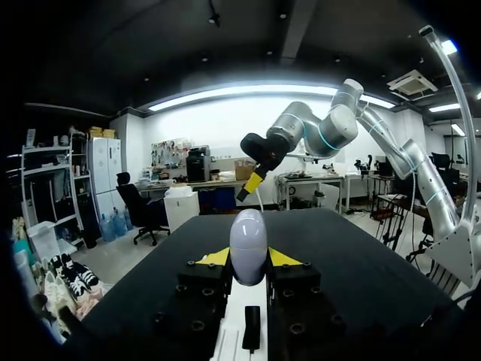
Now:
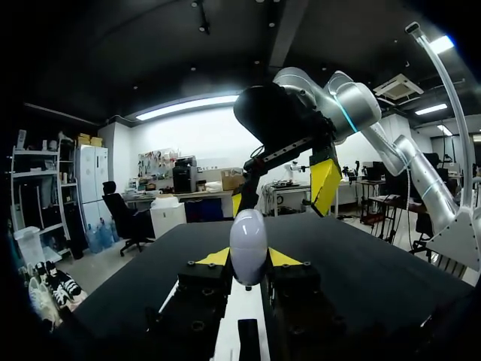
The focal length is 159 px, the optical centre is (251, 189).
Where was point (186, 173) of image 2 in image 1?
[199, 162]
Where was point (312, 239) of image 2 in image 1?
[317, 236]
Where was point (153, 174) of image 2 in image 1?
[167, 164]
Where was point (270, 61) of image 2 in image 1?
[283, 52]
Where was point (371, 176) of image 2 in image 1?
[383, 171]
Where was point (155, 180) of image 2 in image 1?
[168, 169]
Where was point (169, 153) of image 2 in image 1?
[182, 143]
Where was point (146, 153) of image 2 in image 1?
[159, 143]
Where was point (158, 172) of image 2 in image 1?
[172, 161]
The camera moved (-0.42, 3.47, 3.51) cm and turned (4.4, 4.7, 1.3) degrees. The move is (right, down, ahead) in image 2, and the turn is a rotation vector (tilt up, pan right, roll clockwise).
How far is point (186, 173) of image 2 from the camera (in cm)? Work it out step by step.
Same point in image 1: (199, 162)
Lens distortion: too large to triangulate
Depth by eye ≈ 256.4 cm
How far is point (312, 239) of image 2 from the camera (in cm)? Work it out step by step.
Same point in image 1: (317, 236)
Lens distortion: too large to triangulate
Depth by eye ≈ 42.6 cm
